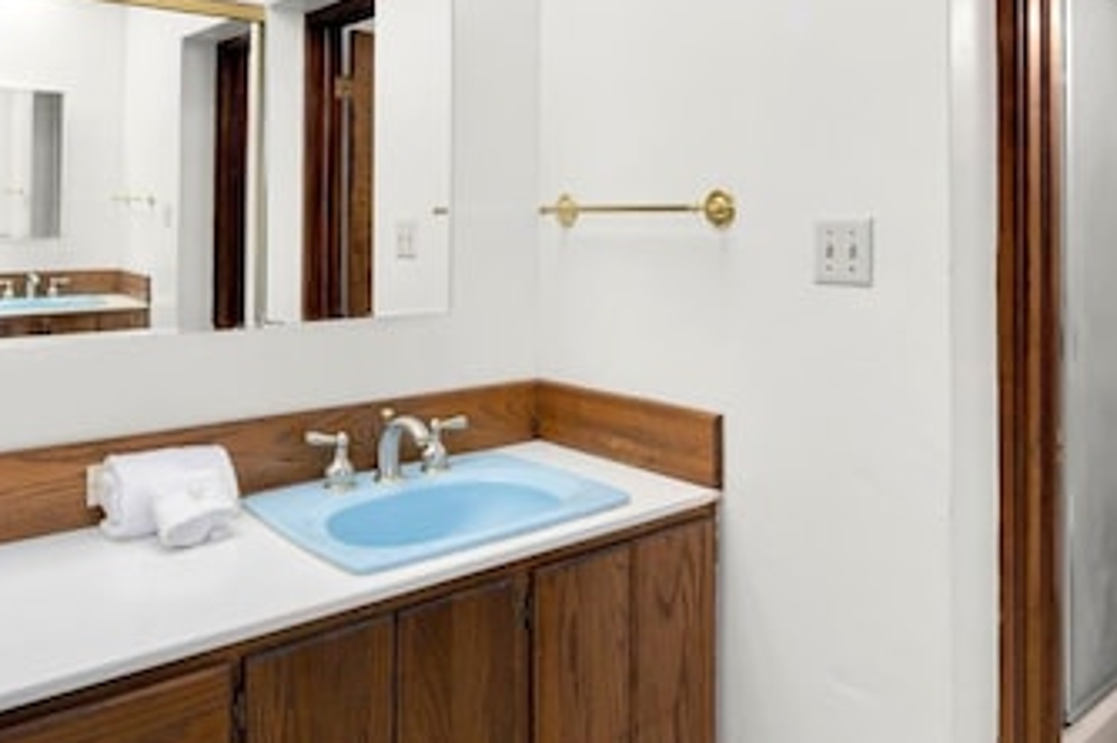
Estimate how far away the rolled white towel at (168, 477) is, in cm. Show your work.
Edges: (87, 503), (237, 480)
True size ≈ 24.6 cm
Size in pixels = √((237 − 87)² + (503 − 480)²) = 152 px
Focal length ≈ 960 px
Depth = focal length × true size ÷ size in pixels = 960 × 24.6 ÷ 152 = 155.4 cm
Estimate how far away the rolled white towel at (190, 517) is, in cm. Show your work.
Edges: (152, 508), (238, 508)
True size ≈ 13.7 cm
Size in pixels = 238 − 152 = 86 px
Depth = focal length × true size ÷ size in pixels = 960 × 13.7 ÷ 86 = 152.9 cm
